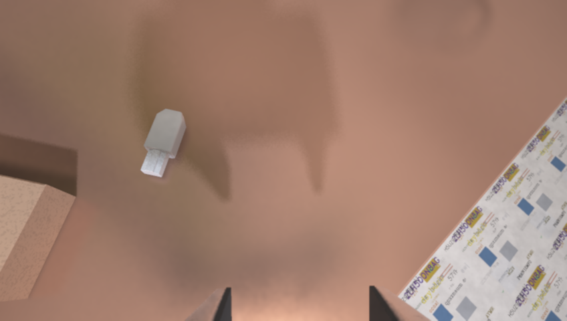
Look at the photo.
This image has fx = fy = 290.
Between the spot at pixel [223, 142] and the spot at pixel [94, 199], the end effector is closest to the spot at pixel [223, 142].
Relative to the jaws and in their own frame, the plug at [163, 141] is 83 millimetres to the left, 66 millimetres up and 78 millimetres forward.
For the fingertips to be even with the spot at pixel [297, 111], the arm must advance 112 millimetres.
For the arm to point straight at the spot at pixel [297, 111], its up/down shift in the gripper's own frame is 89 millimetres up.
